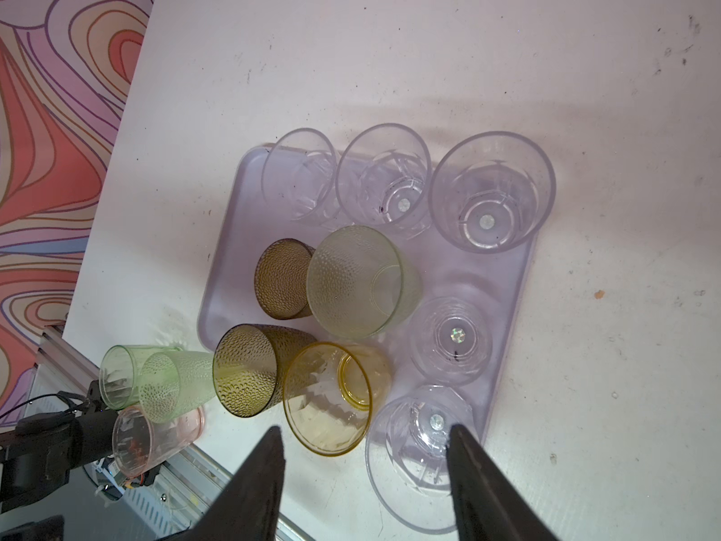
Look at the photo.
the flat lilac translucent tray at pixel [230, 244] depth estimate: 42.7 cm
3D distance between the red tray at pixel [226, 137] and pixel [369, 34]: not in view
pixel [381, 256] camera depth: 21.6 cm
